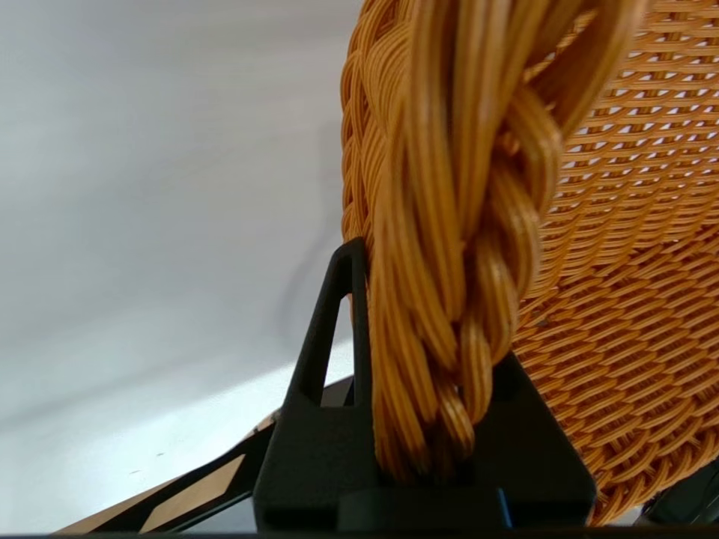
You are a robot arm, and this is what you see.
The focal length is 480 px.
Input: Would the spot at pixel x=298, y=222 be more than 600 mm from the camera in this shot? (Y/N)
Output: N
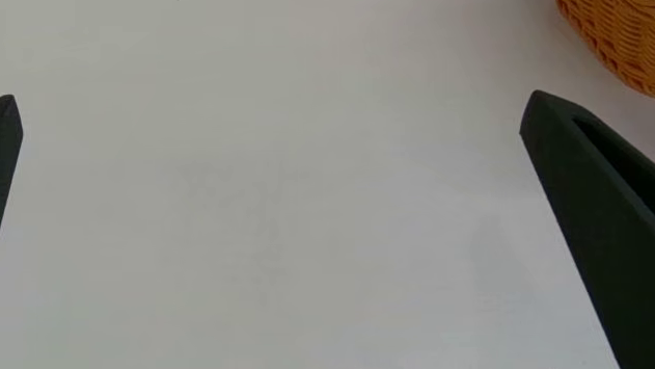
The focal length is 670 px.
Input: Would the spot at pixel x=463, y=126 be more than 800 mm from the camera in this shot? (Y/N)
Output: N
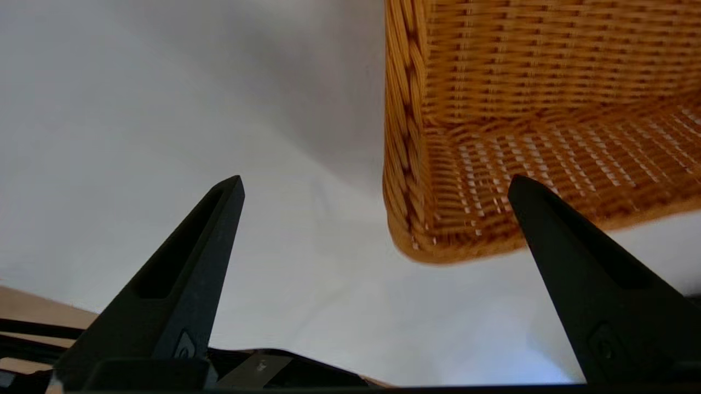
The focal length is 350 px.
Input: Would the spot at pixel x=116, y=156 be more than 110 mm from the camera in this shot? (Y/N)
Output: Y
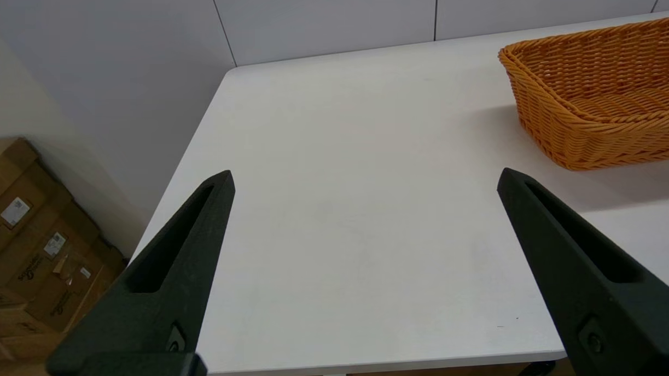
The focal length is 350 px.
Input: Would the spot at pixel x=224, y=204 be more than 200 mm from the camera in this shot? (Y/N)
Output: N
